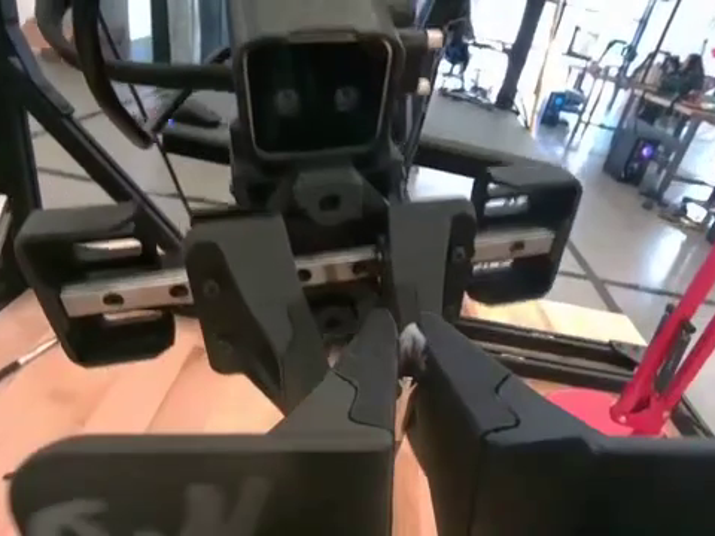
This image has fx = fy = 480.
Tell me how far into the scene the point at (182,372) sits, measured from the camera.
Approximately 459 millimetres.

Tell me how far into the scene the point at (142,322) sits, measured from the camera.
Approximately 177 millimetres.

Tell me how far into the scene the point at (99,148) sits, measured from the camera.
Approximately 455 millimetres.

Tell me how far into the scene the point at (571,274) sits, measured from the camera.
Approximately 2773 millimetres.

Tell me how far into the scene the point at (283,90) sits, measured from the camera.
Approximately 147 millimetres.

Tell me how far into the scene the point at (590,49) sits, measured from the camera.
Approximately 4352 millimetres.

